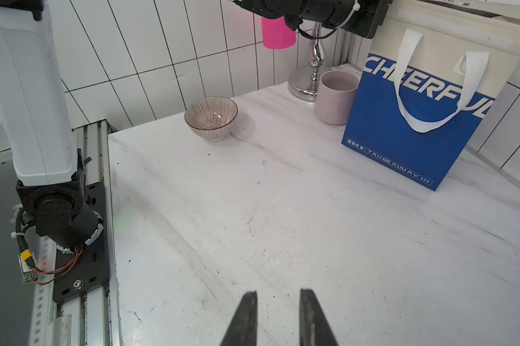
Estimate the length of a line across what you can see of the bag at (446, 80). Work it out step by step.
Actual span ≈ 20.2 cm
Edges: (372, 43), (492, 103)
Apparent span = sqrt((492 - 372)^2 + (103 - 43)^2) = 134 px
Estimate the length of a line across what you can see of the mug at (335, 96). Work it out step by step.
Actual span ≈ 12.3 cm
Edges: (328, 123), (342, 71)
Apparent span = sqrt((342 - 328)^2 + (123 - 71)^2) = 54 px
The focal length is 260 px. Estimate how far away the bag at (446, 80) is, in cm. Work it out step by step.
Depth = focal length * actual span / apparent span = 260 * 20.2 / 134 = 39.2 cm
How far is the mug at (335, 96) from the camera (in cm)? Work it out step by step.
Depth = focal length * actual span / apparent span = 260 * 12.3 / 54 = 59.2 cm
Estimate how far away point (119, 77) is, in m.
0.602
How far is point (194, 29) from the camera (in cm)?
61.6
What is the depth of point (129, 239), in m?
0.435
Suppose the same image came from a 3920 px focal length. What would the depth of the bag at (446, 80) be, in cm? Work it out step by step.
Depth = focal length * actual span / apparent span = 3920 * 20.2 / 134 = 590.9 cm
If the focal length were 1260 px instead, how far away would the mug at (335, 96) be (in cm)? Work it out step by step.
Depth = focal length * actual span / apparent span = 1260 * 12.3 / 54 = 287.0 cm
